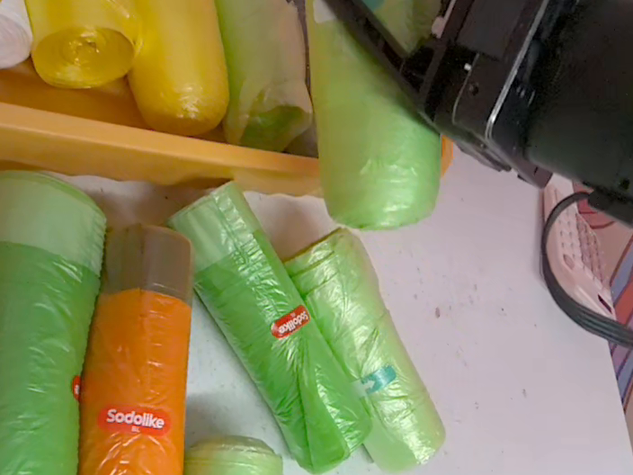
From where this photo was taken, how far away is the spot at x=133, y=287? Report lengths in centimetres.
roughly 25 cm
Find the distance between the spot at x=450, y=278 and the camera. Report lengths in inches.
roughly 19 in
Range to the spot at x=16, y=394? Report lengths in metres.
roughly 0.22 m
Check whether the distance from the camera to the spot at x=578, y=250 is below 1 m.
yes
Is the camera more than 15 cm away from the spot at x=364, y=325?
yes
